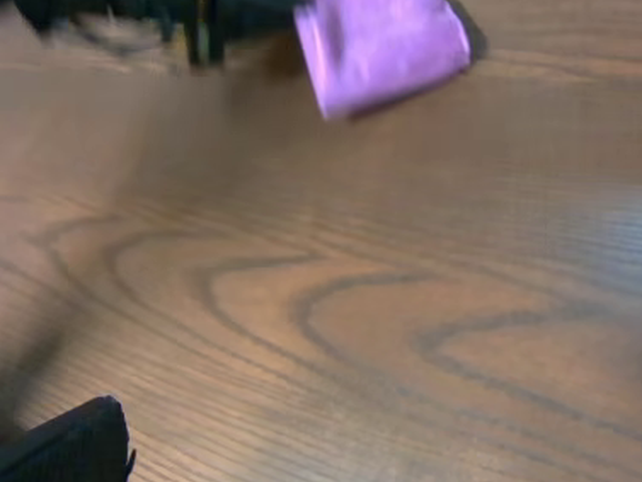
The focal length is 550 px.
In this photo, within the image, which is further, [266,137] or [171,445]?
[266,137]

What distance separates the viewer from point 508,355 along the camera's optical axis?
31.3 centimetres

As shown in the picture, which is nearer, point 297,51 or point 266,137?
point 266,137

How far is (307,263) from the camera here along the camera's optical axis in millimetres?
411

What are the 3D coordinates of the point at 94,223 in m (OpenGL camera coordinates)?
(-0.207, 0.016, -0.540)

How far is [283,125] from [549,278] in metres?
0.277

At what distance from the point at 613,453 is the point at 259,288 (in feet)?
0.845

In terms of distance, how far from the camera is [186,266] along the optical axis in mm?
462

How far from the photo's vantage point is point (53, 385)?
1.494 feet

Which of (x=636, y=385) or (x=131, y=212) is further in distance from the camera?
(x=131, y=212)

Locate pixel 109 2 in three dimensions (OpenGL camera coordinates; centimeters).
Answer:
(-14.9, 17.0, -41.5)

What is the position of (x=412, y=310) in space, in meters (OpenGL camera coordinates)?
(0.061, -0.045, -0.355)

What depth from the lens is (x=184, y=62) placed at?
624mm

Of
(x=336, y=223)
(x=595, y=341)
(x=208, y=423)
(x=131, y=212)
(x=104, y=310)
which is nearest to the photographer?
(x=595, y=341)

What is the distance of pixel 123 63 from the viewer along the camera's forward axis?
0.675m

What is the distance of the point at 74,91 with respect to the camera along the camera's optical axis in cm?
68.9

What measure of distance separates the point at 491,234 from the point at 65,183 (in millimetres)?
443

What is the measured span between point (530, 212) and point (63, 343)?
38.1 cm

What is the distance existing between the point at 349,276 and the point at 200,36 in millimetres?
225

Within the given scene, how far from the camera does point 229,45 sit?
46.3 cm

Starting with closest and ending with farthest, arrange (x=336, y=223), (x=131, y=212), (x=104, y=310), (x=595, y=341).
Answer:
(x=595, y=341) < (x=336, y=223) < (x=104, y=310) < (x=131, y=212)

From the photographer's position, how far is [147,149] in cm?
56.8

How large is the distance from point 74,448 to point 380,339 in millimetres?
282
